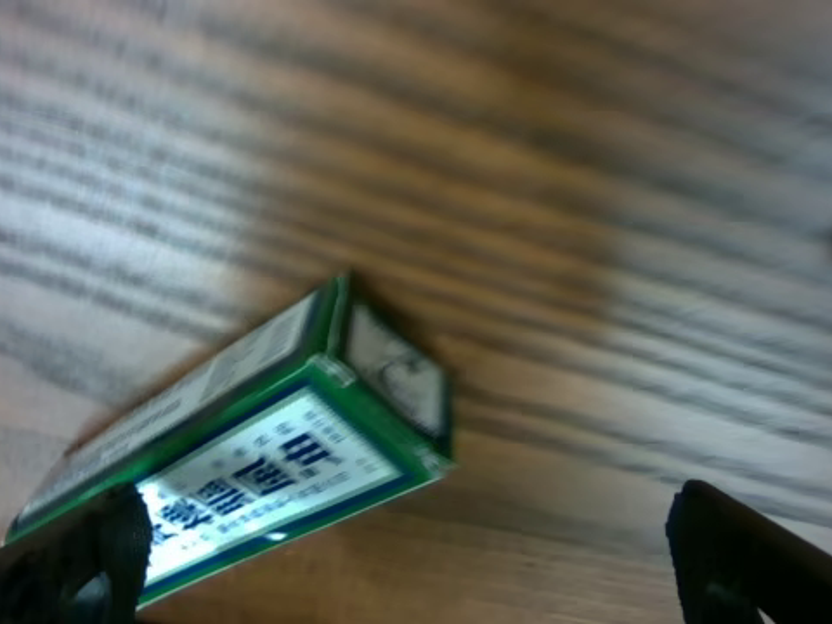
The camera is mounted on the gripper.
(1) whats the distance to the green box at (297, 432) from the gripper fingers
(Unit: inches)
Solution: roughly 0.9 inches
